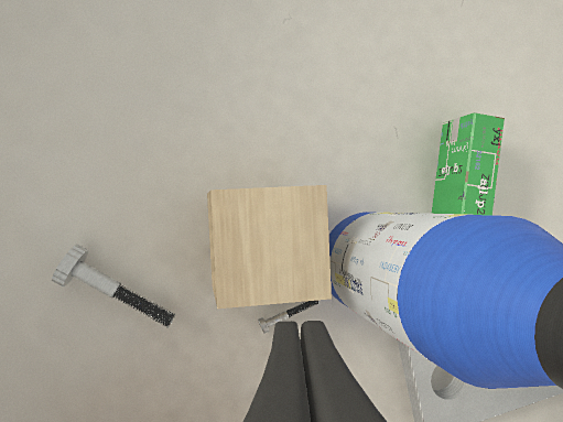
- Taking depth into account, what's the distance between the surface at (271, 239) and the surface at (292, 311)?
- ~2.3 inches
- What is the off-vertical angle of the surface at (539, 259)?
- ~25 deg
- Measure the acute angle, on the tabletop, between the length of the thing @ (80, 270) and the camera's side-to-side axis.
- ~32 deg
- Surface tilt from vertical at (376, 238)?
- ~0 deg
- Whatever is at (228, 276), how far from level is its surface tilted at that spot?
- ~0 deg
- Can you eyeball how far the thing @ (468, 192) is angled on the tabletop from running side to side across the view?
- ~83 deg
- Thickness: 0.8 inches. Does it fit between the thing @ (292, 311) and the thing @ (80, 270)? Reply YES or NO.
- YES
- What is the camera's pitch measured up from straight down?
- ~12 deg
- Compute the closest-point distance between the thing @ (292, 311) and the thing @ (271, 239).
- ~0.4 inches
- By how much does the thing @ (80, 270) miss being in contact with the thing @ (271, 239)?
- ~0.8 inches
